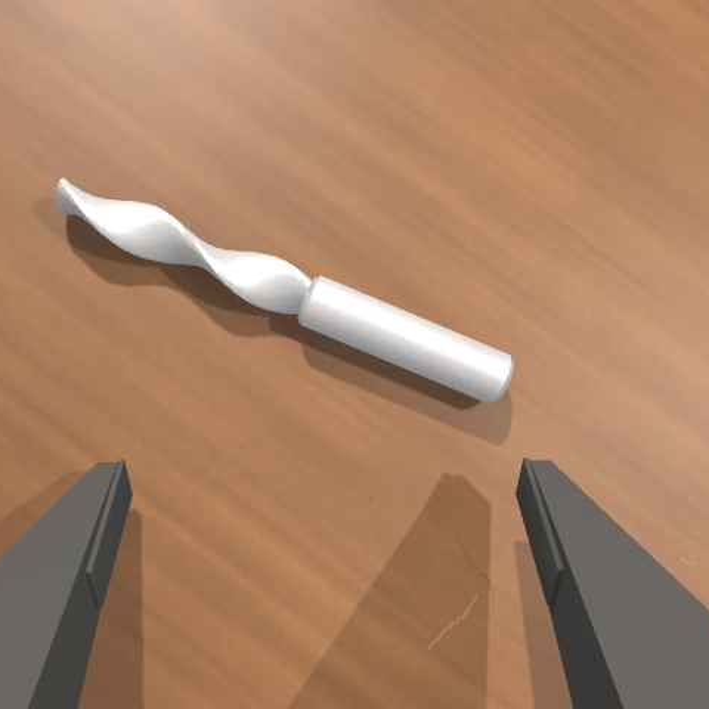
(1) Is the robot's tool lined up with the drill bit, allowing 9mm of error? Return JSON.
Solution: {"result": false}
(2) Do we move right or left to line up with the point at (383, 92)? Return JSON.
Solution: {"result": "right"}
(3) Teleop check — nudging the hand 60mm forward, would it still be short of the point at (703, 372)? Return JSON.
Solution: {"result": false}
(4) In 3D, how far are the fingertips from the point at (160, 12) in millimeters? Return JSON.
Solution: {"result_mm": 98}
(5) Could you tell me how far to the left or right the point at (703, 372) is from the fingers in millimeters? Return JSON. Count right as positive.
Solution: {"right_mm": 74}
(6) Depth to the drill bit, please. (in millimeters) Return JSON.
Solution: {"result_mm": 133}
